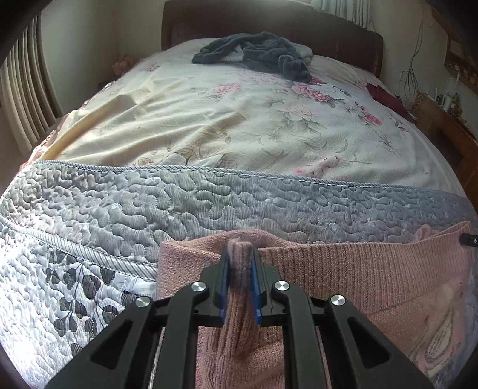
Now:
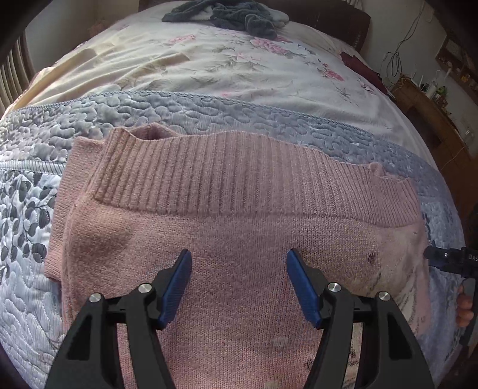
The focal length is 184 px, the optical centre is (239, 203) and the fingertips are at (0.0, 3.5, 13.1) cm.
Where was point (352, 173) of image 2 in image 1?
[414, 251]
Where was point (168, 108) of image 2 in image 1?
[253, 195]
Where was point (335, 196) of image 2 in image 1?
[399, 283]
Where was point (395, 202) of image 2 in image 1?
[443, 259]
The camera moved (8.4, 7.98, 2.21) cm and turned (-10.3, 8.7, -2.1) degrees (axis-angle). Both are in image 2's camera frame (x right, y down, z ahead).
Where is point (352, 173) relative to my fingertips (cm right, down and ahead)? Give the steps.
In image 1: (414, 251)
Lens distortion: too large to triangulate
Depth by eye ≈ 17.2 cm
Right of the camera ≈ 12.5 cm
Down from the camera ≈ -3.4 cm
From the fingertips = (right, down, depth) - fingertips = (12.5, -3.4, 17.2) - (0.0, 3.5, 13.1) = (12.5, -6.9, 4.1) cm
Would the fingertips close on that exact spot? no
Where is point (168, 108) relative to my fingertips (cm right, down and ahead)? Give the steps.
In image 1: (253, 195)
Lens distortion: too large to triangulate
Depth by eye ≈ 22.3 cm
Right of the camera ≈ -10.1 cm
Down from the camera ≈ -13.6 cm
From the fingertips = (right, down, depth) - fingertips = (-10.1, -13.6, 22.3) - (0.0, 3.5, 13.1) = (-10.1, -17.1, 9.2) cm
Would the fingertips close on that exact spot? no
